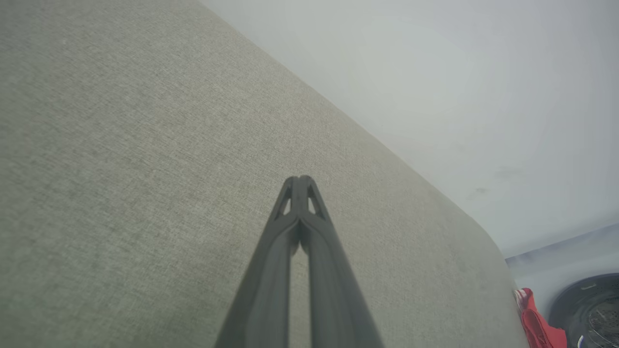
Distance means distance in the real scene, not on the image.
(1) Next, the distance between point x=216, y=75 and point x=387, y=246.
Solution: 27.9 cm.
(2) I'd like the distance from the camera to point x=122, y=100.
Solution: 17.9 cm.
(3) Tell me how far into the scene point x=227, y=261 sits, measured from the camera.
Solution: 16.4 cm.
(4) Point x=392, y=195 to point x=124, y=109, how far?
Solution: 33.3 cm.
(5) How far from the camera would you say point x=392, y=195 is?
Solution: 35.5 cm.
